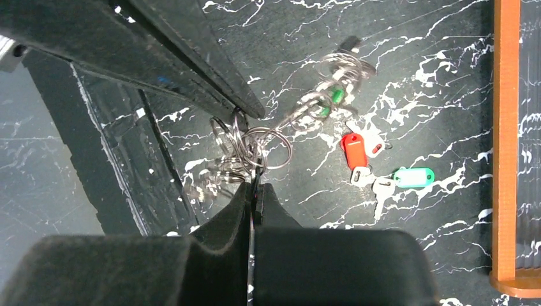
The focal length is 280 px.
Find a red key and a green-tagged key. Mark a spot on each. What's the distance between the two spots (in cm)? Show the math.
Red key: pixel (352, 143), depth ≈ 32.0 cm
Green-tagged key: pixel (412, 178), depth ≈ 32.5 cm
Difference in the image plane ≈ 8.4 cm
Depth difference = 32.5 - 32.0 = 0.5 cm
Distance = √(difference in the image plane² + depth difference²) = √(8.4² + 0.5²) = 8.4 cm
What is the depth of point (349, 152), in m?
0.324
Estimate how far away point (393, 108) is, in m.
0.321
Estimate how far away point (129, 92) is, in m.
0.343
